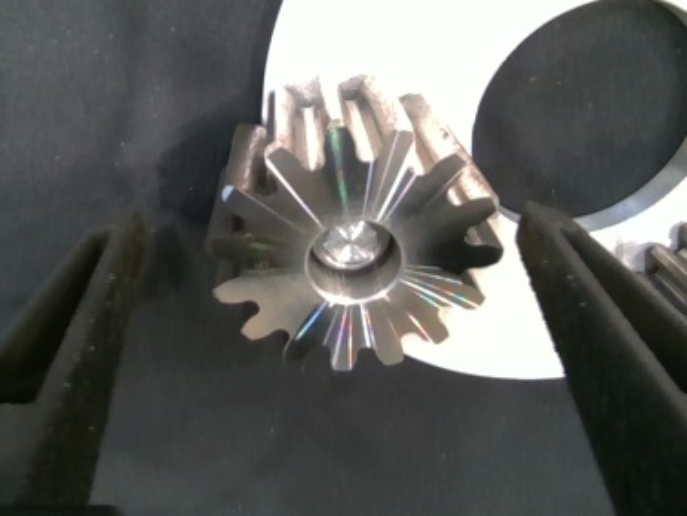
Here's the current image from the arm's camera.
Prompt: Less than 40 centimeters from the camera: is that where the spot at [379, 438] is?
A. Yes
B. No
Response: A. Yes

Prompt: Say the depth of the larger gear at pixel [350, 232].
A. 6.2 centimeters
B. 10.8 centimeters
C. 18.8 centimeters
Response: B. 10.8 centimeters

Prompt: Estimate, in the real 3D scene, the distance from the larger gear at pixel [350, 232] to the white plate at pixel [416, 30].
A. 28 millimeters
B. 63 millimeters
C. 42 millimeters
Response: C. 42 millimeters

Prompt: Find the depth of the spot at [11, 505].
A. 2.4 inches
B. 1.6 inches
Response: A. 2.4 inches

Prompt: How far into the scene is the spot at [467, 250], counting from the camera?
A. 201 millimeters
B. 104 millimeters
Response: B. 104 millimeters

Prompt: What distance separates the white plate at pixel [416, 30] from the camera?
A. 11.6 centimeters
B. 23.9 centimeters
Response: A. 11.6 centimeters

